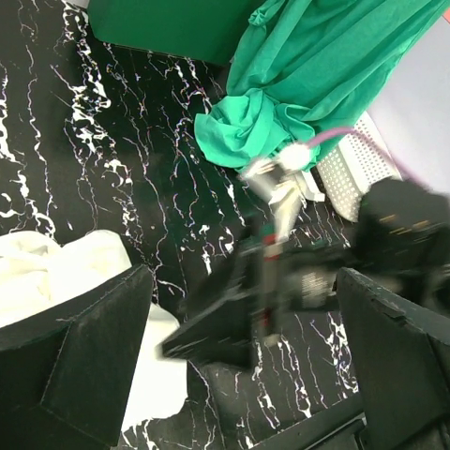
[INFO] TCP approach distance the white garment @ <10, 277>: 9 centimetres.
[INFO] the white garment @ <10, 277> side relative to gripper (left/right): Left.
